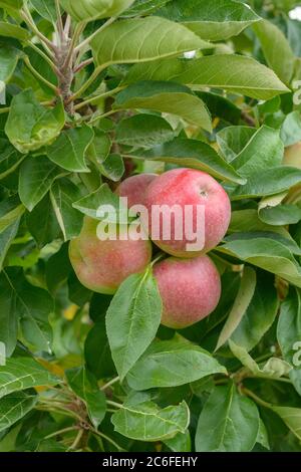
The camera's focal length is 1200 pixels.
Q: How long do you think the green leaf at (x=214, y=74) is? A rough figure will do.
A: 13 cm.
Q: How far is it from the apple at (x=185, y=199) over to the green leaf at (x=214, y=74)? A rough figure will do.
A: 10 cm.
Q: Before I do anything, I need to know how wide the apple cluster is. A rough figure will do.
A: 13 cm.
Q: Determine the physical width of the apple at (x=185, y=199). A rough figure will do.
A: 7 cm.
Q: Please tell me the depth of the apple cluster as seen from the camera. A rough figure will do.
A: 99 cm.
